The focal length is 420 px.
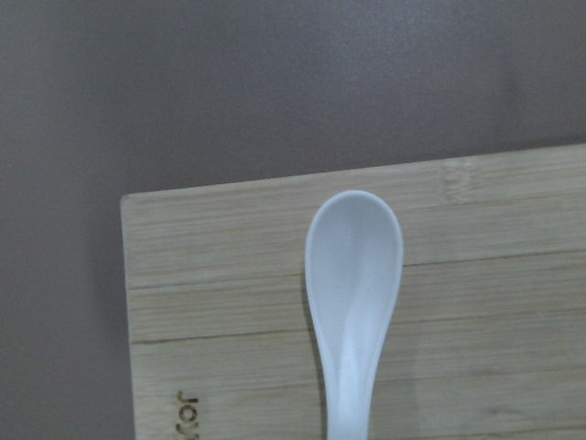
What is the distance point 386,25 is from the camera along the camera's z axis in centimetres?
19.4

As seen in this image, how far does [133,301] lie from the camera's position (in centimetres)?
18.2

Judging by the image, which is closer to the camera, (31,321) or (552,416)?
(552,416)

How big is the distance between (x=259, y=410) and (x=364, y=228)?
8.6 cm

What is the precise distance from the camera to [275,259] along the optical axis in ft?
0.583

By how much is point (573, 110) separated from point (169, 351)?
203mm

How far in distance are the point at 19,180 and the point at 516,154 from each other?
0.226 meters

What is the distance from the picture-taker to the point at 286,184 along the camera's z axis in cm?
18.0

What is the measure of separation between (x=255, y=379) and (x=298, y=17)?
163 millimetres

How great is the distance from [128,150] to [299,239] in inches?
3.68

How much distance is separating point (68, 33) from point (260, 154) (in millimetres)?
114

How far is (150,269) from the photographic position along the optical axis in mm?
183

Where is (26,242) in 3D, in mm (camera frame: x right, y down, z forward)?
(-128, 11, 202)

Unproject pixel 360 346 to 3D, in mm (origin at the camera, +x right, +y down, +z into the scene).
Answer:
(25, 48, 160)

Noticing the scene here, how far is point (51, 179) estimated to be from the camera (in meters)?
0.203

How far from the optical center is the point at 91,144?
0.664 ft

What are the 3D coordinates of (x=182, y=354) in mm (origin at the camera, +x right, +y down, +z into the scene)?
(-47, 57, 179)

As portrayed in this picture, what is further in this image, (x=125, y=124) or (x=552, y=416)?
(x=125, y=124)

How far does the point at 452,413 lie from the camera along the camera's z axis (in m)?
0.167

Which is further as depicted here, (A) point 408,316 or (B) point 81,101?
(B) point 81,101

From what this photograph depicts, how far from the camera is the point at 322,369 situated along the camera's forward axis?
17.2 cm
